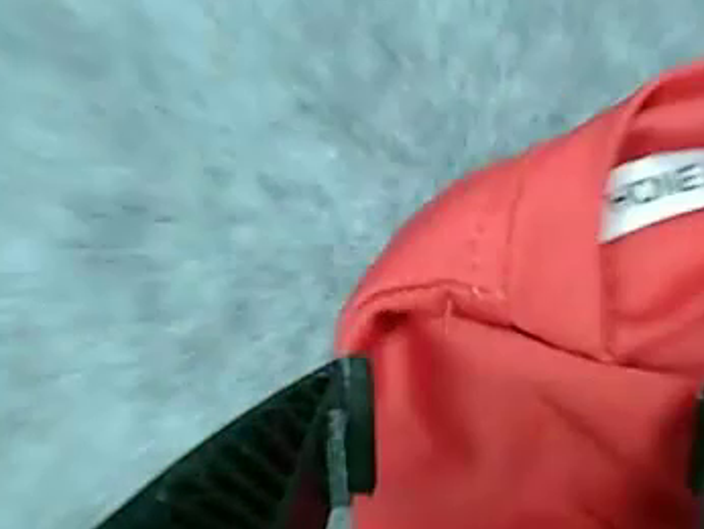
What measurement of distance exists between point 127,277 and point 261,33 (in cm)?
3.9

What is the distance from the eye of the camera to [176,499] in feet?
0.323

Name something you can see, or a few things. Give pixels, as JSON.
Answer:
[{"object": "red shirt", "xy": [678, 308]}]

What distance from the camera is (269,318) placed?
133 mm

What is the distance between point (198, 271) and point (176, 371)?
0.050 ft

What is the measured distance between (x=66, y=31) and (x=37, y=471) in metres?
0.065

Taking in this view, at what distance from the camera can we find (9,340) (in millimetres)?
137

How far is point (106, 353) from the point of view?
13.6 centimetres

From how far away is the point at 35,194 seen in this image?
0.132 m

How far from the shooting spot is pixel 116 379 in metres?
0.137

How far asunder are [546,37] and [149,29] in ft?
0.176

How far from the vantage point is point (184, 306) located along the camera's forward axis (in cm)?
13.4

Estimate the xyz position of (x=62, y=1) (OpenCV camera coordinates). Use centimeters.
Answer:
(-3.9, -3.6, 12.8)

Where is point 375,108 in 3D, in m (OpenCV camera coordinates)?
(0.003, -0.021, 0.126)

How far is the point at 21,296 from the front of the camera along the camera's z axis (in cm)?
13.5
